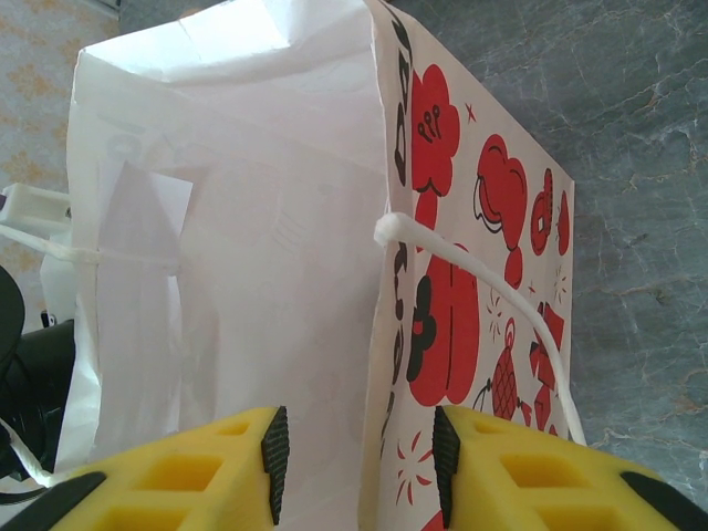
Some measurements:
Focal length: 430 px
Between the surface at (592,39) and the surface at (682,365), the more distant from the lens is the surface at (592,39).
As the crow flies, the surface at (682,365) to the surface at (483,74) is 24.2 cm.
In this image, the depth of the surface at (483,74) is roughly 33.6 cm.
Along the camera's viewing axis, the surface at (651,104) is 27.0 cm out.
